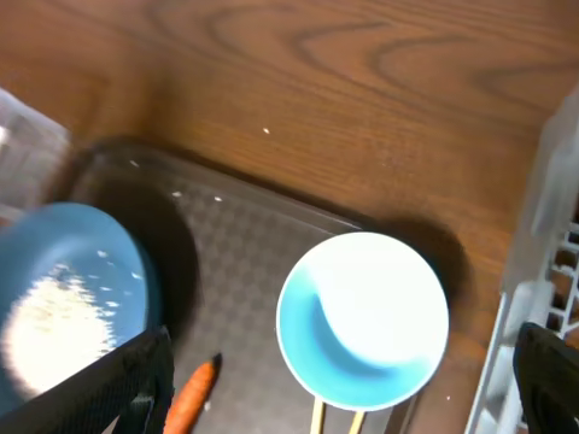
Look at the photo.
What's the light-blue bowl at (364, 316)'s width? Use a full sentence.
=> The width across the light-blue bowl at (364, 316) works out to 11.9 cm.
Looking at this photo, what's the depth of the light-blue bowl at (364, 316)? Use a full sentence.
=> The range from the camera to the light-blue bowl at (364, 316) is 31.6 cm.
